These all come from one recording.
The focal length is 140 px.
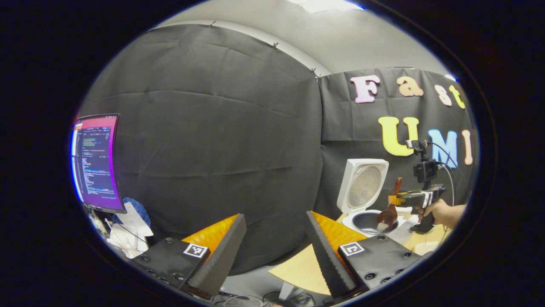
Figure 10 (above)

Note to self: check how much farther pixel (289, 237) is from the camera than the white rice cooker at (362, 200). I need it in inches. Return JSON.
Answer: {"answer_in": 18.0}
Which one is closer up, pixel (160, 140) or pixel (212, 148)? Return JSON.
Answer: {"answer": "pixel (160, 140)"}
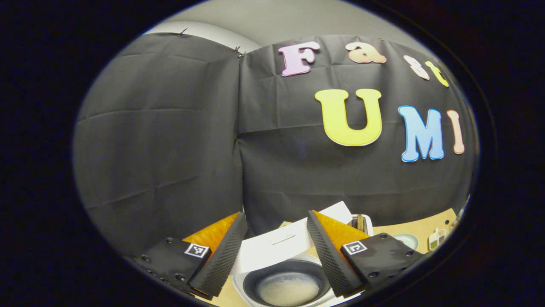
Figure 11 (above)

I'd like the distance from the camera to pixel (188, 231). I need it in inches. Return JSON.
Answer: {"answer_in": 20.7}
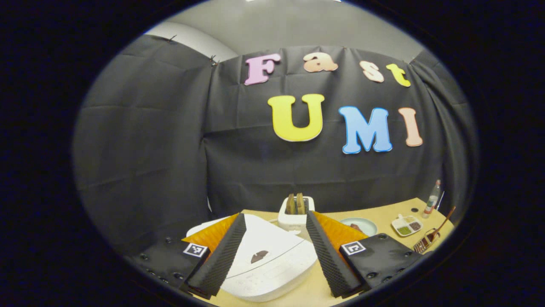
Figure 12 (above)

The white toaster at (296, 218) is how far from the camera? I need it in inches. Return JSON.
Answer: {"answer_in": 15.7}
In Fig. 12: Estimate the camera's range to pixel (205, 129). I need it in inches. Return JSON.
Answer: {"answer_in": 37.2}
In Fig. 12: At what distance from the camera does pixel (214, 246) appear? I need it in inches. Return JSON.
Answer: {"answer_in": 2.9}
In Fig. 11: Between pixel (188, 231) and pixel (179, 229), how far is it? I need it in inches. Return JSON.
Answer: {"answer_in": 2.5}
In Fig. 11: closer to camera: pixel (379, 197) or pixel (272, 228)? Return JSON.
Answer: {"answer": "pixel (379, 197)"}
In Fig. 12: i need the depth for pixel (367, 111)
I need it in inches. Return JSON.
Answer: {"answer_in": 24.4}
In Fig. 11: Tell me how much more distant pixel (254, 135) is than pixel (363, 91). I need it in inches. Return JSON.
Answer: {"answer_in": 13.3}
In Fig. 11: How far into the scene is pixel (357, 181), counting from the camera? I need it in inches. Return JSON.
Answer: {"answer_in": 22.0}
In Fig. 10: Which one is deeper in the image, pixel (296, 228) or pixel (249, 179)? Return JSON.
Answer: {"answer": "pixel (296, 228)"}
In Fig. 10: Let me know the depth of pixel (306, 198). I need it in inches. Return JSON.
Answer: {"answer_in": 41.3}
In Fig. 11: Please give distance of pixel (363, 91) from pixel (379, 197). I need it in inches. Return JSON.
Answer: {"answer_in": 23.6}
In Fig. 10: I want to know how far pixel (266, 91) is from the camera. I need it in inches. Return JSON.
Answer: {"answer_in": 30.9}
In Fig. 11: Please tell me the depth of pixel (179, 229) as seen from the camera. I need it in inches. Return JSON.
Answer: {"answer_in": 19.0}
